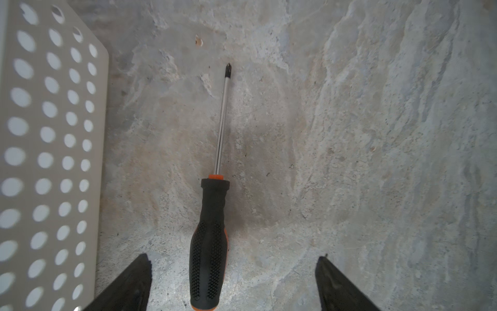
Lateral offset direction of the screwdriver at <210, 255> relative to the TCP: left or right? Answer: left
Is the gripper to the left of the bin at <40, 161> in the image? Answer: no
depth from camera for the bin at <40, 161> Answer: 10.3 cm
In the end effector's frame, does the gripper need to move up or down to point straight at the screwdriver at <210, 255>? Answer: down
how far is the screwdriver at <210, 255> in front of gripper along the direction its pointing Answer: 2.5 cm
